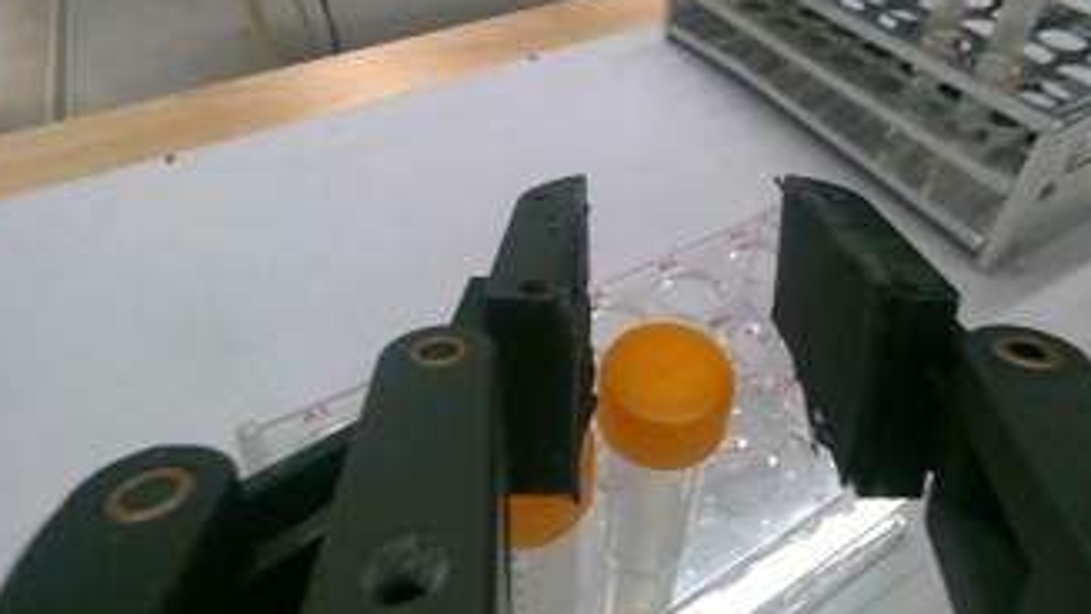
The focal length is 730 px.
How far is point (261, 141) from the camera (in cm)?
36.0
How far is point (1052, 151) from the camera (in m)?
0.259
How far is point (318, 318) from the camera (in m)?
0.273
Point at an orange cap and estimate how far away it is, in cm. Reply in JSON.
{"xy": [665, 372], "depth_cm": 10.8}
